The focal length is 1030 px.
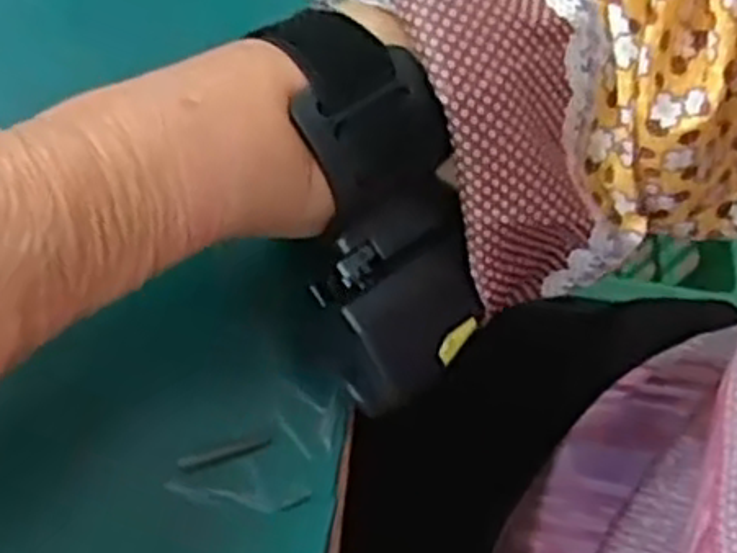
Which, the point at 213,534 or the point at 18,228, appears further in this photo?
the point at 213,534

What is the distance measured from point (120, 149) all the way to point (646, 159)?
0.139m

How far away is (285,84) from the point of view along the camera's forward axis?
9.66 inches

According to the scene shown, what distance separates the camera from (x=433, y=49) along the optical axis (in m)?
0.250

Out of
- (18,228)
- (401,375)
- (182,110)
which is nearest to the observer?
(18,228)

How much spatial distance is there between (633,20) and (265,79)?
0.316ft

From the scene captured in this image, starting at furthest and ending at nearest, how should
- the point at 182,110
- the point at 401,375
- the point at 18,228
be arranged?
the point at 401,375, the point at 182,110, the point at 18,228

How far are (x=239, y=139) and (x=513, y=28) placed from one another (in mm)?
74

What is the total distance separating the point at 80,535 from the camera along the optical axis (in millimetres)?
263

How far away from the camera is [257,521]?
0.898 ft

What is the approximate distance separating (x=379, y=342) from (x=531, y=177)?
0.182 feet

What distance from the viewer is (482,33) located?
25.2 cm

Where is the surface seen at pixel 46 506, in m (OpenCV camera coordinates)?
(-0.083, 0.059, 0.263)

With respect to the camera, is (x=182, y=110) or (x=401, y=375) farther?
(x=401, y=375)

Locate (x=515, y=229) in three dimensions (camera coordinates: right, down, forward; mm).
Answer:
(36, -12, 270)

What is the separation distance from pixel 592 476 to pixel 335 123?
17.9 cm

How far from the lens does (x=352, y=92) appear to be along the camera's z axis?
24.7cm

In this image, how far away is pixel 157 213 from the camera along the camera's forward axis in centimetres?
22.4

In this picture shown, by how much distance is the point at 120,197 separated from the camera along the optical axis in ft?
0.720

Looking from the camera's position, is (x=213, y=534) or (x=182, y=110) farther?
(x=213, y=534)

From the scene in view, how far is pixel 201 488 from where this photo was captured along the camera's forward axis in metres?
0.275

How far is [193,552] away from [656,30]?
176mm

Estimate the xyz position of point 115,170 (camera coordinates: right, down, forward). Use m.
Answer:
(-0.056, -0.023, 0.220)
